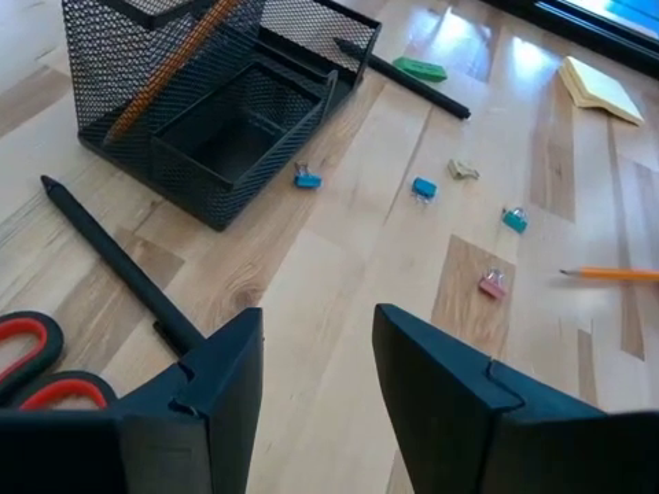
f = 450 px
The axial distance from the jaws to the organizer seen at (254, 88) is 22.2 cm.
The axial distance from the jaws to the black pen seen at (175, 328) is 8.2 cm.
The axial distance from the jaws to the green eraser seen at (419, 69) is 34.2 cm.
The axial distance from the jaws to the red-handled scissors seen at (19, 390) is 4.7 cm.
The axial distance from the jaws to the orange pencil seen at (599, 273) is 18.2 cm.
Measured in the wrist cam image, the organizer seen at (254, 88)'s vertical distance from the end effector's aim line is 5.6 cm up.
For the jaws to point directly at the green eraser seen at (419, 69), the camera frame direction is up.
To bring the tool in line with the red-handled scissors seen at (19, 390), nudge it left.
